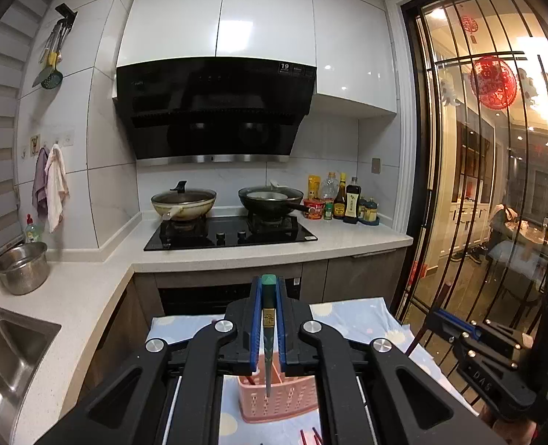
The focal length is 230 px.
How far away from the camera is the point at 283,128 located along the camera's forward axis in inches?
44.63

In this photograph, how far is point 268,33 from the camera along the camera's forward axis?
75.3cm

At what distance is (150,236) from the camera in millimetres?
958

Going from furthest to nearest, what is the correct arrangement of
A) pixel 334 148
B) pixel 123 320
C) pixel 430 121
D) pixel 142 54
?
pixel 334 148 → pixel 430 121 → pixel 142 54 → pixel 123 320

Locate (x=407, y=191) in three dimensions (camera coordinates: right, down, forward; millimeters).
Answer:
(714, -165, 1053)

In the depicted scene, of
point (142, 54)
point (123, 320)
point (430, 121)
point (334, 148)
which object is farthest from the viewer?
point (334, 148)

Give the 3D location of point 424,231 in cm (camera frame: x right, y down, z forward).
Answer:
(82.9, 4.7, 104.6)

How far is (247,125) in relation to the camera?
108.7cm

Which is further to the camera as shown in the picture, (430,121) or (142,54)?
(430,121)

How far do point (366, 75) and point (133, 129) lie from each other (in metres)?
1.230

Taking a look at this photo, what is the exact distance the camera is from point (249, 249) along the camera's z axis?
88.7cm

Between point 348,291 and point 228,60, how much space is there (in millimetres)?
1182

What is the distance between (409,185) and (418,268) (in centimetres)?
45.0

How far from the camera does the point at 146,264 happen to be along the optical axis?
28.37 inches

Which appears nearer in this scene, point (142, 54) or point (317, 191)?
point (142, 54)

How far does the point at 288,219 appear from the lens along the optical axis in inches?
45.19

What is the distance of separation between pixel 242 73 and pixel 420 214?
3.678 feet

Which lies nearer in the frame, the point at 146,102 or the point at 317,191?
the point at 146,102

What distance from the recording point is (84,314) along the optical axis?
0.402 metres

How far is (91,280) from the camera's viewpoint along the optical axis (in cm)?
55.0

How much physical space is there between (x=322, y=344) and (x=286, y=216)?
1057mm

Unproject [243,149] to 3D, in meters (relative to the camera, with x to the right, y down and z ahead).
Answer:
(-0.164, -0.400, 1.194)

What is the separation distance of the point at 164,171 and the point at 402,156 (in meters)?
1.329
